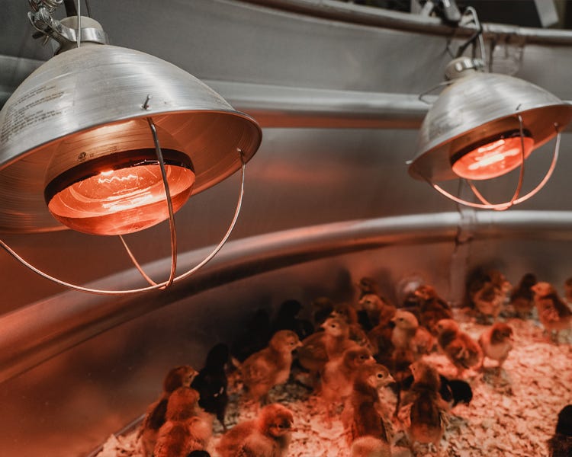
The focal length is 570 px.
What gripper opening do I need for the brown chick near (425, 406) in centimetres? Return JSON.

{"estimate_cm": 4.8}

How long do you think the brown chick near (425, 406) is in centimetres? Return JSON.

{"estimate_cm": 10.0}

